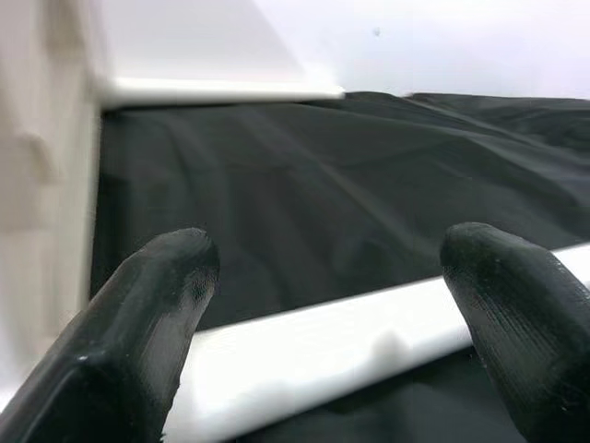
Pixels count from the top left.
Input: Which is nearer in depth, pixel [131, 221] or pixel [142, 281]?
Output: pixel [142, 281]
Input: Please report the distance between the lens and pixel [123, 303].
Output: around 6.2 centimeters
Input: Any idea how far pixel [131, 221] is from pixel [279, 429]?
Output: around 18.0 centimeters
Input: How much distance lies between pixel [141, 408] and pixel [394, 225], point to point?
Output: around 24.4 centimeters
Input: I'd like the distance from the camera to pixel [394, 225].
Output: around 28.3 centimeters
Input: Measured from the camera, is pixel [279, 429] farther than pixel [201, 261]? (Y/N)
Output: Y
